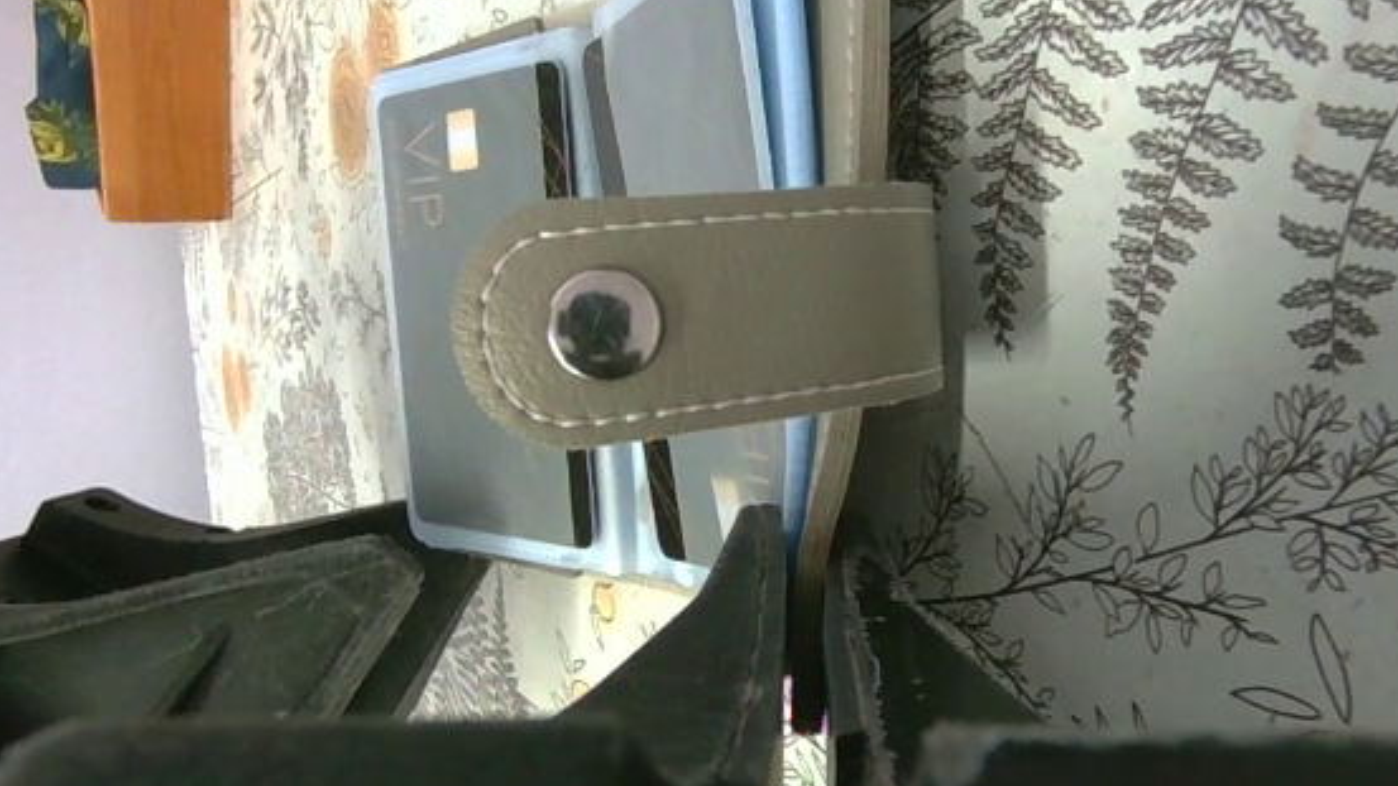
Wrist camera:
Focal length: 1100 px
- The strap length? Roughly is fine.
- close to 47 mm
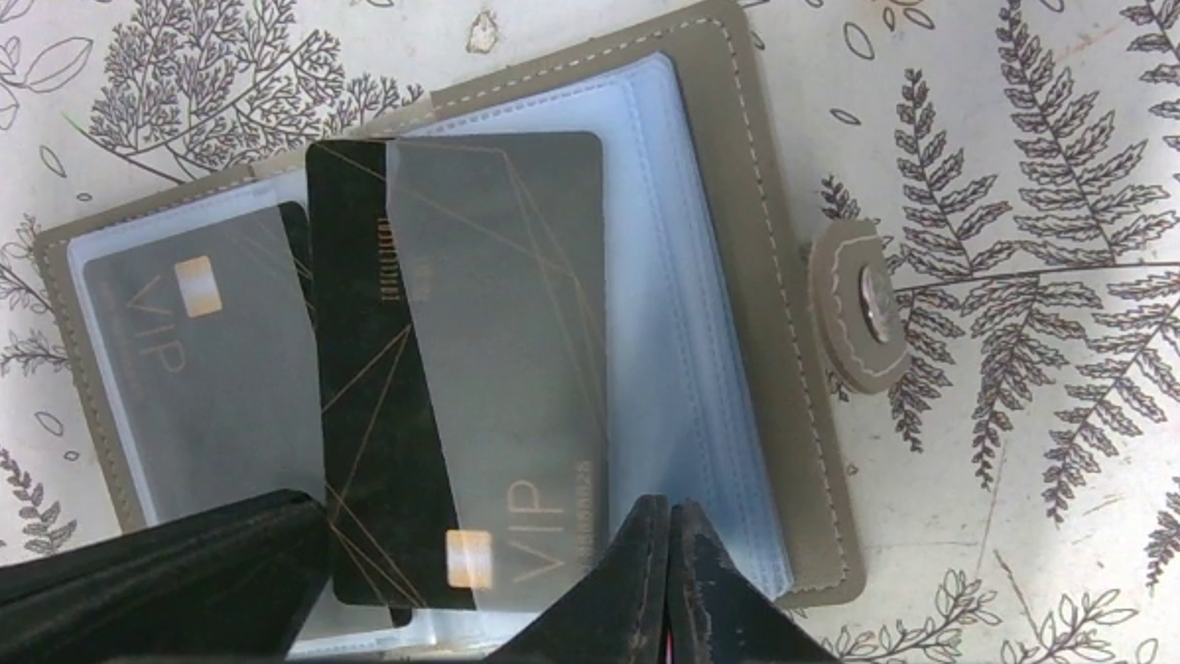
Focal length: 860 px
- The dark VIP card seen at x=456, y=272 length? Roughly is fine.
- close to 83 mm
